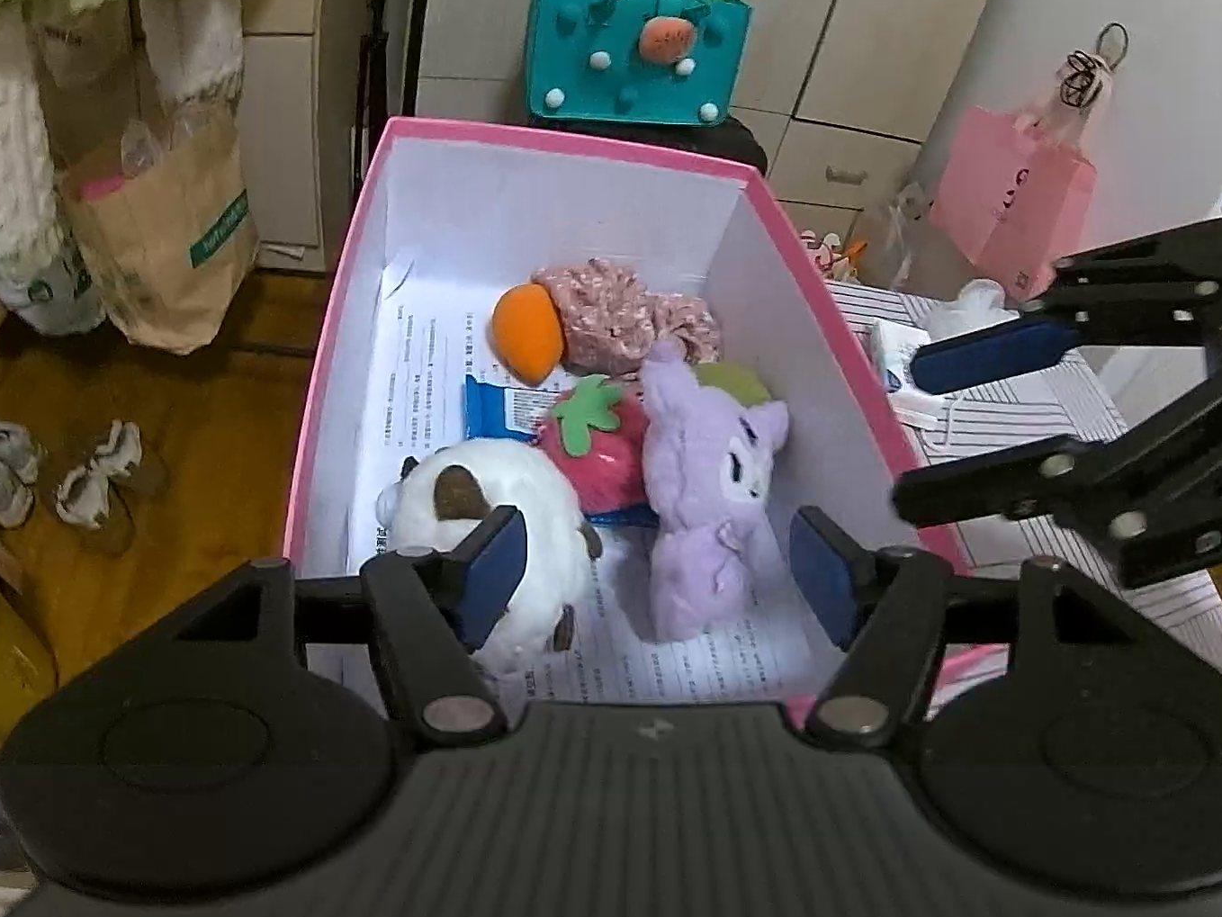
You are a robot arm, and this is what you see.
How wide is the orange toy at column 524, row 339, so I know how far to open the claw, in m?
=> 0.040
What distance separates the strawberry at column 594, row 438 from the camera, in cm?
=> 26.4
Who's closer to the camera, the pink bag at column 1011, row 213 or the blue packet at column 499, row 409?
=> blue packet
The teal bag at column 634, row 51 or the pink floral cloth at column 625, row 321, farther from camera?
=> teal bag
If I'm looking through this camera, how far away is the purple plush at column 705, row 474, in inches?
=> 9.6
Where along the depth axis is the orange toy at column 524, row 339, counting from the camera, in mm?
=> 337
